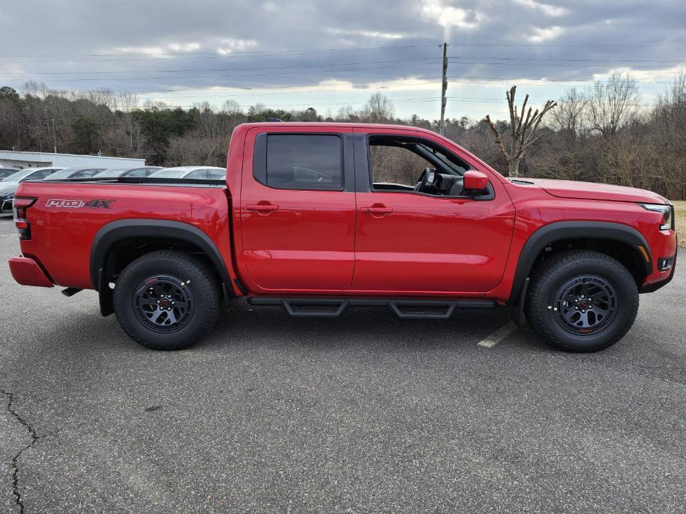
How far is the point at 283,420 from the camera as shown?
289 centimetres

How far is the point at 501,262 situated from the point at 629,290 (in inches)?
42.5

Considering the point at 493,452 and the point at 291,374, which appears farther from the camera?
the point at 291,374

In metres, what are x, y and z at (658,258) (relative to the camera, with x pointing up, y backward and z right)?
(-0.01, -3.93, 2.66)

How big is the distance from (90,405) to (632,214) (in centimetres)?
434

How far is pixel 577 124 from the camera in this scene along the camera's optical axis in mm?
38727

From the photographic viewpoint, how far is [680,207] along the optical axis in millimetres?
16470

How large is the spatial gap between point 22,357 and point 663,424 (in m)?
4.78

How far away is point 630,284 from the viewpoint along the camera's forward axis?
3857mm

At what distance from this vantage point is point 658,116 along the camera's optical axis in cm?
2774

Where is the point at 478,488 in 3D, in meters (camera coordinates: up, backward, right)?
(-1.14, -2.28, 0.67)

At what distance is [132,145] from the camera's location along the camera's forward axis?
238 ft

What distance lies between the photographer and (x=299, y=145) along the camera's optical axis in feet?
13.0

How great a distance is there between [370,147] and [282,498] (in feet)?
9.42

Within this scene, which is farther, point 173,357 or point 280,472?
point 173,357

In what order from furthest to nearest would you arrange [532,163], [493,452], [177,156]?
[177,156]
[532,163]
[493,452]

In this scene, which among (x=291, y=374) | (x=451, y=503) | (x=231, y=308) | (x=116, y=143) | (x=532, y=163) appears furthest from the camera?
(x=116, y=143)

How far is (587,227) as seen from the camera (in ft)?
12.4

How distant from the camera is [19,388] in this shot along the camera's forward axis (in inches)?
130

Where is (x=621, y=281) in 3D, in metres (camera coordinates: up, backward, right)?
(-0.21, -3.86, 2.31)

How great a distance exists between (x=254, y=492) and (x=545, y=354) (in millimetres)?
2809

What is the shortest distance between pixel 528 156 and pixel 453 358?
37594mm
